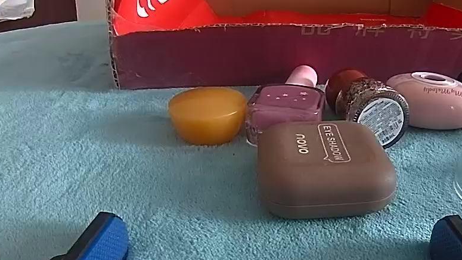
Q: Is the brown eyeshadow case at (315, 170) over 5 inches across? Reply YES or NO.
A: NO.
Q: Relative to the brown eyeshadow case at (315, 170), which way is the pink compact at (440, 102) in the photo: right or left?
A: right
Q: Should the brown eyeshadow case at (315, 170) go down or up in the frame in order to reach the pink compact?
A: up
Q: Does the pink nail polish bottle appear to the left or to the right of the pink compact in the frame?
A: left
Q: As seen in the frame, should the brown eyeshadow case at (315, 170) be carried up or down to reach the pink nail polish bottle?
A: up
